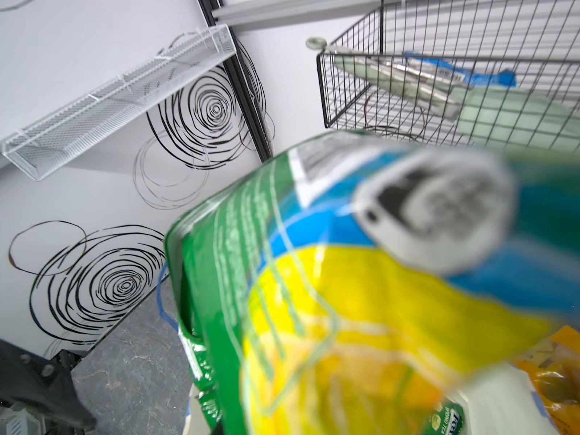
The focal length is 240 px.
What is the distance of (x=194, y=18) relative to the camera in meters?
0.560

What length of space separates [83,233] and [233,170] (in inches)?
16.10

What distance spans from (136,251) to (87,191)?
182 mm

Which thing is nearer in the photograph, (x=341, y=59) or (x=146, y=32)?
(x=341, y=59)

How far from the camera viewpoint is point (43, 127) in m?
0.418

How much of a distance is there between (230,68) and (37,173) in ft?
1.554

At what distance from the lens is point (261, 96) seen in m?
0.706

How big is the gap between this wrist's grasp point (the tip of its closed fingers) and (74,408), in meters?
0.180

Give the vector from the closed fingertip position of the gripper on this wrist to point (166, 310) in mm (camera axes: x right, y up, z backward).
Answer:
(-295, -160, -490)

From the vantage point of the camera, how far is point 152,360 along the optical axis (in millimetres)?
513

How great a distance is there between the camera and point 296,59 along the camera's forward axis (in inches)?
21.41

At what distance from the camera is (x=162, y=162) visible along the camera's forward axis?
2.016ft

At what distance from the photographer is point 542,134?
198 mm

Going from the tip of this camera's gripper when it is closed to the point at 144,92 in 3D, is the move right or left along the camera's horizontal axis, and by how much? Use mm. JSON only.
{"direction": "left", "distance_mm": 284}

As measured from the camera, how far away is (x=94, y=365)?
0.540 metres

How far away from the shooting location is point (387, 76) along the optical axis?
0.240 metres

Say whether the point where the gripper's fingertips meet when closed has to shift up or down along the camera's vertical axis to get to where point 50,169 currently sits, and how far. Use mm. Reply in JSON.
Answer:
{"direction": "up", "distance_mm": 125}

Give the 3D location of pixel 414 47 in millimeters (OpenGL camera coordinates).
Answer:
(177, 227, -350)

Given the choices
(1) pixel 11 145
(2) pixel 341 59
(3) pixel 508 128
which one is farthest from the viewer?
(1) pixel 11 145

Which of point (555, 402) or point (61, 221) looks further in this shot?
point (61, 221)

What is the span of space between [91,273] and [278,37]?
674 mm

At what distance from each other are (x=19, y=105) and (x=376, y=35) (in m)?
0.604

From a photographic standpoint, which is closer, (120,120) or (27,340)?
(120,120)

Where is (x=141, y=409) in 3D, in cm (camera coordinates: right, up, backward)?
(-28.1, -34.0, -45.7)

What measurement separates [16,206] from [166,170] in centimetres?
28.1

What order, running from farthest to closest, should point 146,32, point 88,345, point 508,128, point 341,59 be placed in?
point 88,345, point 146,32, point 341,59, point 508,128

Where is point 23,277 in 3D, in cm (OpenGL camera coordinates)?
(-54.9, -11.5, -49.1)
